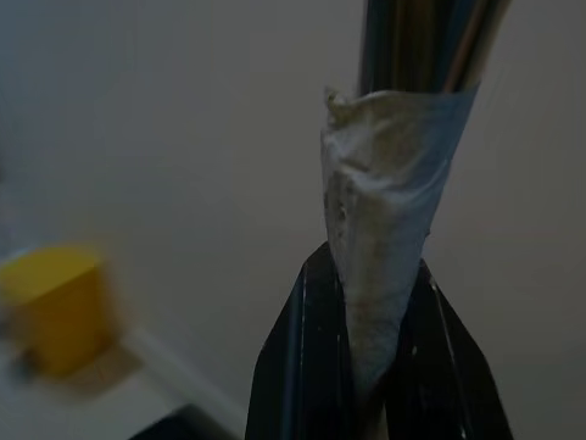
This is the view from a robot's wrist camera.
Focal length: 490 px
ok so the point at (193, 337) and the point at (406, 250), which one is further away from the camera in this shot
The point at (193, 337) lies farther out.
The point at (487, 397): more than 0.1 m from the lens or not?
No
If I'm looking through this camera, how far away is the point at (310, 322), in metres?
Close to 0.069 m.
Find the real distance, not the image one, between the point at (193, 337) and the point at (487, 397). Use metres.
About 0.918 m apart.
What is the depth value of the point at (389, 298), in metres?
0.066 m.
